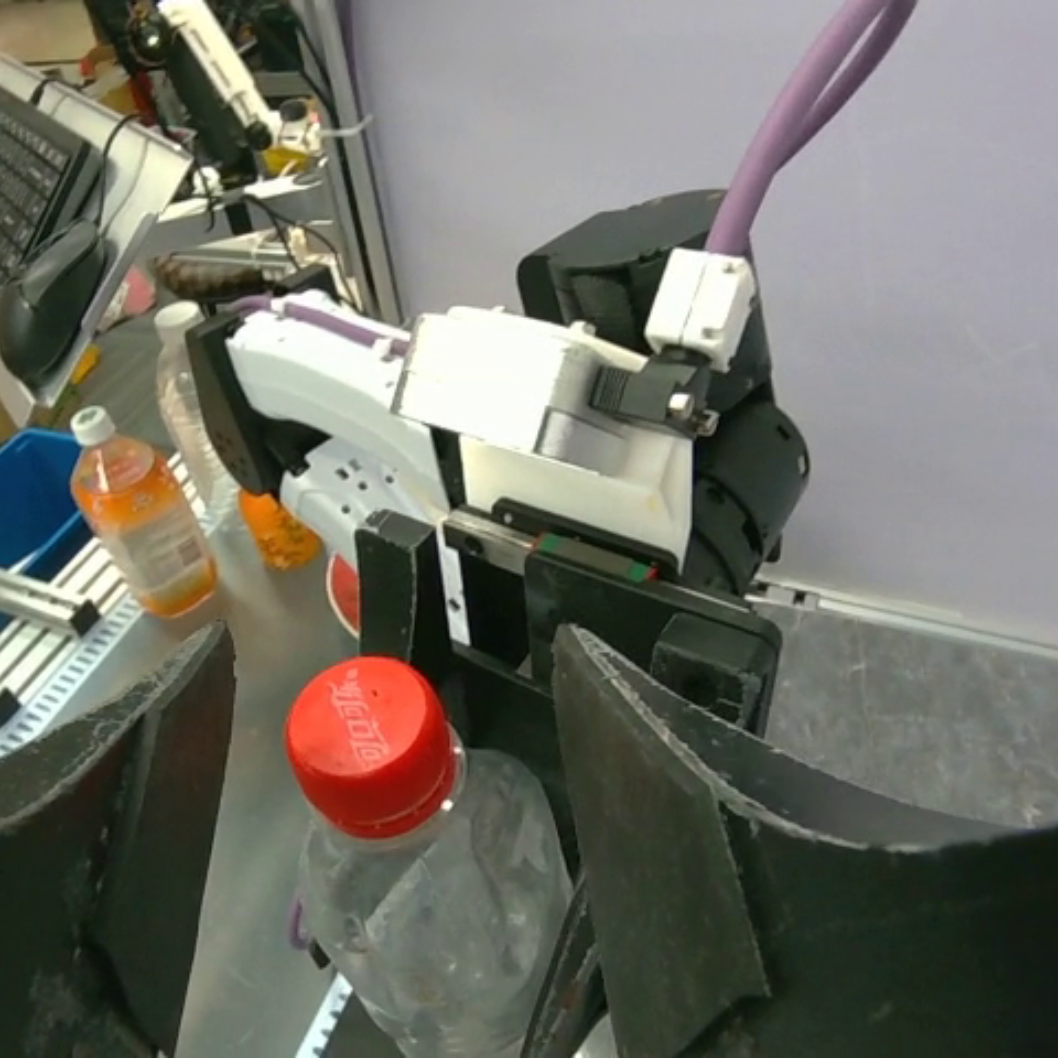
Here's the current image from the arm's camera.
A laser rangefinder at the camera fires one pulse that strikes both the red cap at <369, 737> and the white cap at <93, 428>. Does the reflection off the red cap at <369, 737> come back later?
no
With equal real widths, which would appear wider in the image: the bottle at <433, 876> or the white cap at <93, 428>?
the bottle
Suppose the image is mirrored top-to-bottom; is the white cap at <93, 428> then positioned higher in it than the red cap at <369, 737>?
no
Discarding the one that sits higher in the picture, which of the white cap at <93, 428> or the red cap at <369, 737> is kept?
the red cap
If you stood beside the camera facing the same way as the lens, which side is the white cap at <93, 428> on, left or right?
left
